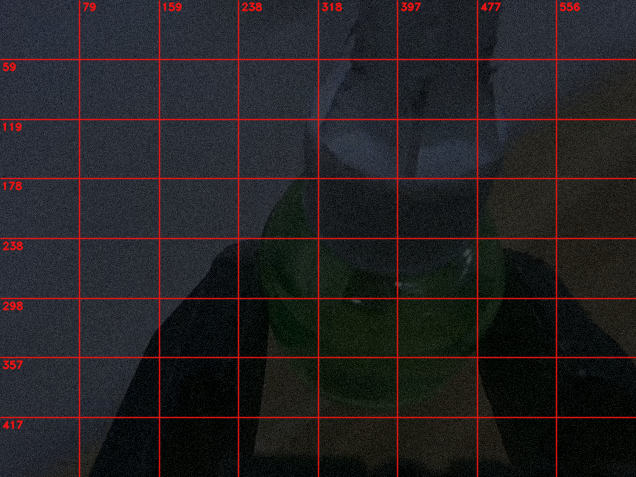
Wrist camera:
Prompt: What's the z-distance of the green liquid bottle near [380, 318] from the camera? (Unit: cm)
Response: 6.9

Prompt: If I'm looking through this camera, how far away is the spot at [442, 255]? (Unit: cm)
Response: 6.5

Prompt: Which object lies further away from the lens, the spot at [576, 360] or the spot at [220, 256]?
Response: spot at [220, 256]

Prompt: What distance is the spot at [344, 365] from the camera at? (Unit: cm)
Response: 7.4

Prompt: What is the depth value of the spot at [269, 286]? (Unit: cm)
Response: 7.6

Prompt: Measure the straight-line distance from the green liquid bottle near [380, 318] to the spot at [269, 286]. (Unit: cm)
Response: 1.9

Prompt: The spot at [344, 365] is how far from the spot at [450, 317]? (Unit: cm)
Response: 1.8

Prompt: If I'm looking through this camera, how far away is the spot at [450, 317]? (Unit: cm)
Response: 7.0

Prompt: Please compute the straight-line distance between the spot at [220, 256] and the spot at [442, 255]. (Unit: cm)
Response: 3.8

